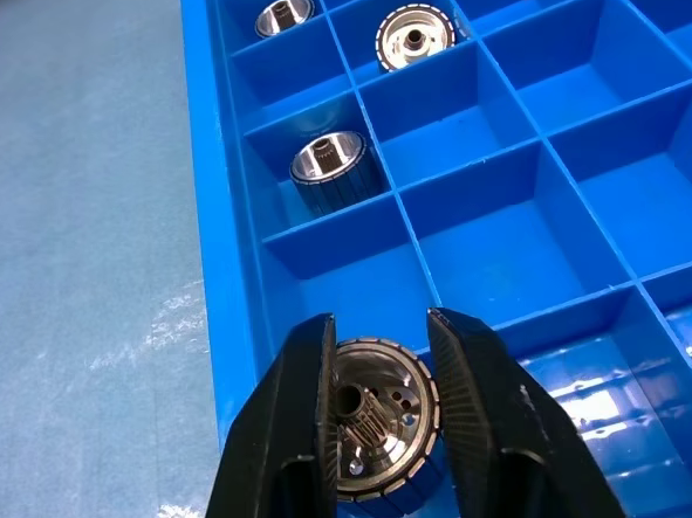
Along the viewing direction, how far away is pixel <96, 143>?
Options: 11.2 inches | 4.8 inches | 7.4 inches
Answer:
11.2 inches
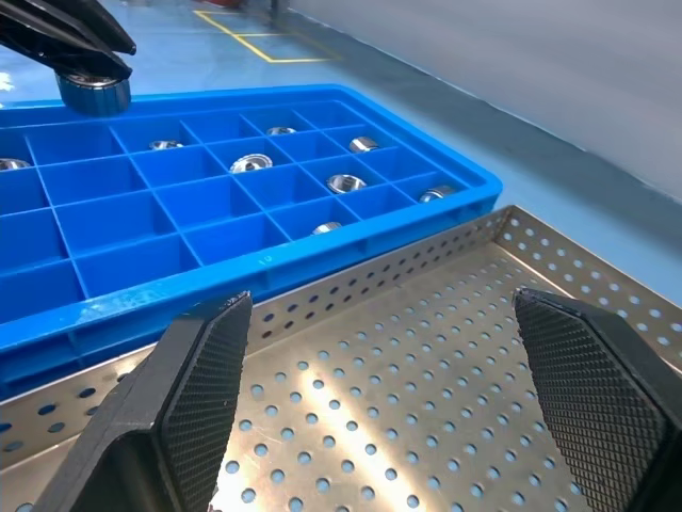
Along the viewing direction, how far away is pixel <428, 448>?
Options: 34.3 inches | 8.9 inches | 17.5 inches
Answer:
8.9 inches
